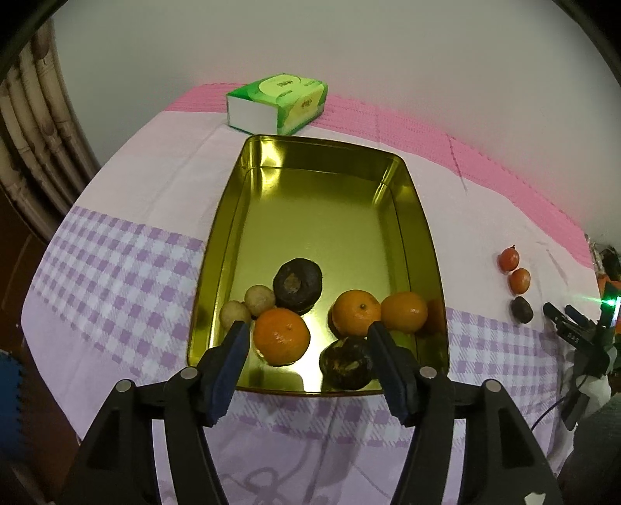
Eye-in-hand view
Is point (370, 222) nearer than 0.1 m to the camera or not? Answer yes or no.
No.
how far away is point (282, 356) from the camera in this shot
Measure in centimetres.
15 cm.
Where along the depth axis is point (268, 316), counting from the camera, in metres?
0.16 m.
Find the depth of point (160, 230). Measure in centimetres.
21 cm.
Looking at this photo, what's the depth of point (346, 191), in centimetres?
26 cm.
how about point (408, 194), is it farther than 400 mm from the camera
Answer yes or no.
No.
